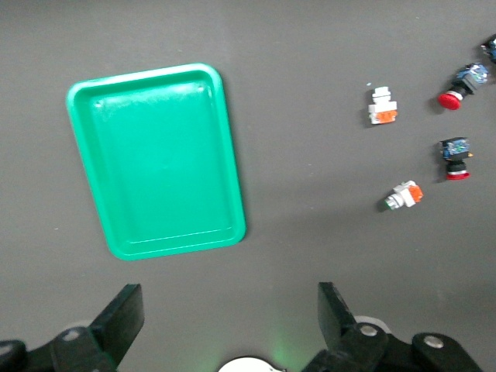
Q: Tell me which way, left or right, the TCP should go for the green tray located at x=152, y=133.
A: Left.
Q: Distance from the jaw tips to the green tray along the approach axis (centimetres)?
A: 39.3 centimetres.
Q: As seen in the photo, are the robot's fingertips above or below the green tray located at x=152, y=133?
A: Below.
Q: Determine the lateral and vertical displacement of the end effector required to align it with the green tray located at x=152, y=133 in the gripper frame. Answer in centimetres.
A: Left: 16.9 centimetres, then up: 12.9 centimetres.
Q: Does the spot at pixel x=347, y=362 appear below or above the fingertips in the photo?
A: Below.
